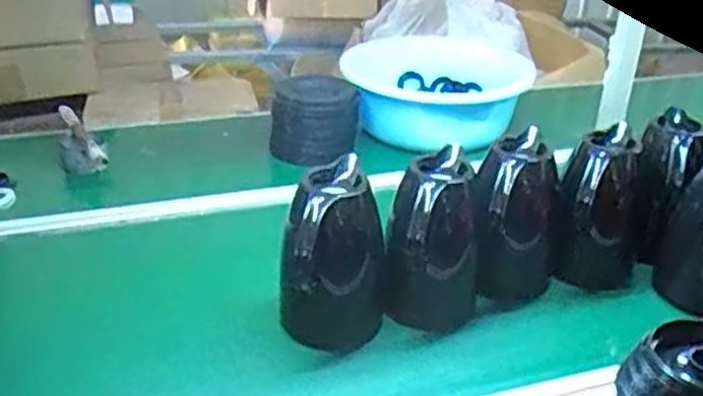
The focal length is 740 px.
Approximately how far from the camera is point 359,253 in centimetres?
87.3

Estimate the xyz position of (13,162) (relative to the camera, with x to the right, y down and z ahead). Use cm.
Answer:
(-57.0, -5.9, 124.3)

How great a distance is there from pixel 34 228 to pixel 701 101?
113.8cm

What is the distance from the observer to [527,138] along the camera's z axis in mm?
989

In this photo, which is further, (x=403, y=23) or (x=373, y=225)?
(x=403, y=23)

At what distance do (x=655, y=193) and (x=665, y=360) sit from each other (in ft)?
0.940

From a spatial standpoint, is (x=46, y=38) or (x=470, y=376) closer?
(x=470, y=376)

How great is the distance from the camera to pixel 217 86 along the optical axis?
6.451 ft

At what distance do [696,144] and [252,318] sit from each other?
64.9 cm

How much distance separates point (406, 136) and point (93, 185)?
57.4cm

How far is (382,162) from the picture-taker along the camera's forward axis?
1.427 m

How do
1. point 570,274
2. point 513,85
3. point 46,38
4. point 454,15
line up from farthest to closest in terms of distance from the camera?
point 454,15 > point 46,38 > point 513,85 > point 570,274

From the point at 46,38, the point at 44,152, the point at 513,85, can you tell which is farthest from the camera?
the point at 46,38

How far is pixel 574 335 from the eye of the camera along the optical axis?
37.10 inches

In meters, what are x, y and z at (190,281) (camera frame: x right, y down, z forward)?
(-0.214, 0.112, 0.981)

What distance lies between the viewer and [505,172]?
89.8cm

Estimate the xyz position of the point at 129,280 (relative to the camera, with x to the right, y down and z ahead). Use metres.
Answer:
(-0.294, 0.110, 0.976)

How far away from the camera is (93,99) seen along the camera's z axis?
1790 mm

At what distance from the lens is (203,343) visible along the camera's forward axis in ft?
2.898

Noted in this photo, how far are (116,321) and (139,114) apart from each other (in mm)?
1030

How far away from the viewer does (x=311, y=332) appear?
2.931 ft

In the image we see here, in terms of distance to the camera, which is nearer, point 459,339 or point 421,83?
point 459,339

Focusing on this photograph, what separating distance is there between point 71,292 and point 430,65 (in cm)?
94.6
